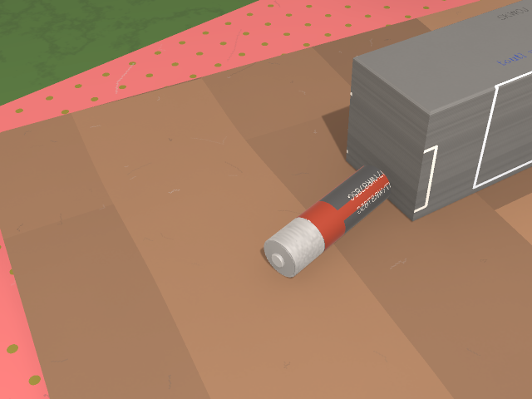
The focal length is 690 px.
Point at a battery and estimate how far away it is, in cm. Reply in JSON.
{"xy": [327, 220], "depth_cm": 22.2}
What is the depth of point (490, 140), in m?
0.235
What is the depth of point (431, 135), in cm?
21.6
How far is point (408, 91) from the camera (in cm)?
21.8
